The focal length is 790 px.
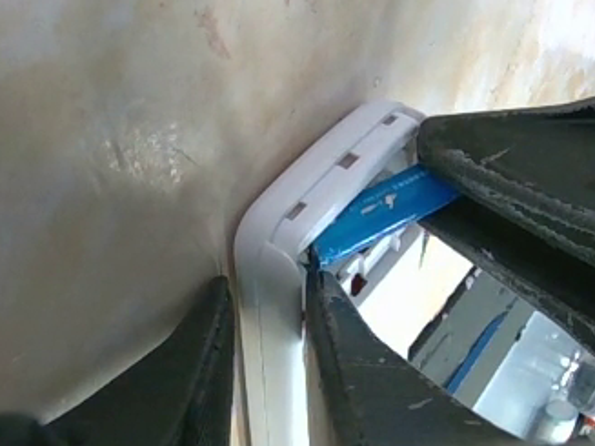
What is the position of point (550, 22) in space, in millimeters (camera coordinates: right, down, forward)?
(88, -70, 274)

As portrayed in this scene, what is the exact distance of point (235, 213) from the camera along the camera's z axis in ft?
0.474

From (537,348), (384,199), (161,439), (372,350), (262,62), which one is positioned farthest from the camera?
(537,348)

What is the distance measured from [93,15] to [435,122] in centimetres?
8.3

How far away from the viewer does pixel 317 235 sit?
0.145m

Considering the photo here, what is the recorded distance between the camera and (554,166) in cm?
14.6

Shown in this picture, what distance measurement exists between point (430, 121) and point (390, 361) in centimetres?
7.1

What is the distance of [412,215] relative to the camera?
15.7cm

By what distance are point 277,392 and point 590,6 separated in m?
0.227

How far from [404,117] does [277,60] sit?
0.038m

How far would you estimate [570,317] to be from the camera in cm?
14.6

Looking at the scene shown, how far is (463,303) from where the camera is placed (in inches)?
12.97

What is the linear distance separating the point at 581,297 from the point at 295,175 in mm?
56

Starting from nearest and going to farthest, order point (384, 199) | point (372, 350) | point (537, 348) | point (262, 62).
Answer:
point (372, 350), point (262, 62), point (384, 199), point (537, 348)

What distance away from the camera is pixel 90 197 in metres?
0.109

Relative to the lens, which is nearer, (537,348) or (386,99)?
(386,99)

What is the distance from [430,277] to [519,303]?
0.154 m

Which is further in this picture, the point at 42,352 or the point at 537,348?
the point at 537,348

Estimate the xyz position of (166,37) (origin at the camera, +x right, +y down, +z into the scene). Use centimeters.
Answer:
(-1.8, -2.6, 10.9)

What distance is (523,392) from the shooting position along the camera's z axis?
0.578m

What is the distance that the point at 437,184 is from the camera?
159 mm

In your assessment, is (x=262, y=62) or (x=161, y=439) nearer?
(x=161, y=439)

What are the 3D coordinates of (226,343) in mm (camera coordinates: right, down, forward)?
(-11, 18, 117)
